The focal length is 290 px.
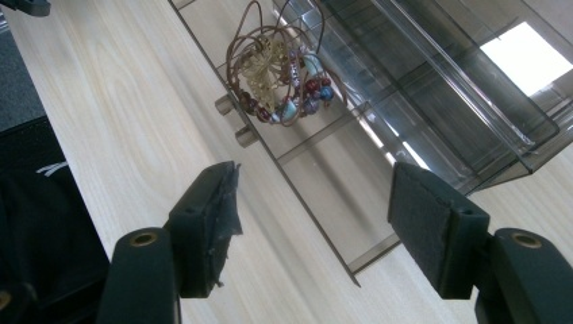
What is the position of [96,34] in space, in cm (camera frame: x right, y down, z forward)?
(-18.5, -12.4, 28.4)

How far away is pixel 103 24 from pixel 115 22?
1.2 cm

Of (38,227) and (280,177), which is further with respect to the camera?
(38,227)

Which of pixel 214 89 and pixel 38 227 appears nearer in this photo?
pixel 214 89

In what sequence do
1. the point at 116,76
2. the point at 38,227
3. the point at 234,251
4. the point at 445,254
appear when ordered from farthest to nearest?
the point at 38,227 → the point at 116,76 → the point at 234,251 → the point at 445,254

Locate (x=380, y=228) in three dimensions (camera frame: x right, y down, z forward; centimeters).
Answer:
(7.5, 5.3, 23.2)

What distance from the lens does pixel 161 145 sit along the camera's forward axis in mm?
252

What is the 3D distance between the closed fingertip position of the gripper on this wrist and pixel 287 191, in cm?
13.0

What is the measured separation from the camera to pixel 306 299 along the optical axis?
0.712 feet

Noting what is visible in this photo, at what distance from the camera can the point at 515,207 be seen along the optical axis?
0.776 feet

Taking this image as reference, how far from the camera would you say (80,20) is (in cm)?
28.8

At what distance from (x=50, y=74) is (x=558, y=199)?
18.00 inches

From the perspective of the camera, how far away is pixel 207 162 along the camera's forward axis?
9.74 inches

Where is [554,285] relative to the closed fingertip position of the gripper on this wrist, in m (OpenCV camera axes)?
(0.040, 0.016, -0.059)

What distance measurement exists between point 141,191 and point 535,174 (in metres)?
0.33

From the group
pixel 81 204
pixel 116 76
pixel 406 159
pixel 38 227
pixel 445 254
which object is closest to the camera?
pixel 445 254

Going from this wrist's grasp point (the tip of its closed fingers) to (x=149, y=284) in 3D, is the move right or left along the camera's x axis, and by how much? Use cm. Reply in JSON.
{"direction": "left", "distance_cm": 3.4}

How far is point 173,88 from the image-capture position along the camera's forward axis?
0.877 ft

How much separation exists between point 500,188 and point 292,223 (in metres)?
0.17

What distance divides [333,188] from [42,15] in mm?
280

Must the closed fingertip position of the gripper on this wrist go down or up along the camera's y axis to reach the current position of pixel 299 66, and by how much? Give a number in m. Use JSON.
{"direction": "up", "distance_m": 0.066}

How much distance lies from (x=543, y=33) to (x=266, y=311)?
34.9 centimetres

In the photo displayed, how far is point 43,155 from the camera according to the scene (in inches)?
17.08

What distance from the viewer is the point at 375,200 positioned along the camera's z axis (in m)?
0.24

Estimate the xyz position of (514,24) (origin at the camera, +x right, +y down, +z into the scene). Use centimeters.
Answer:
(21.8, -13.1, 27.8)

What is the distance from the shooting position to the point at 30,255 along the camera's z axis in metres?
0.28
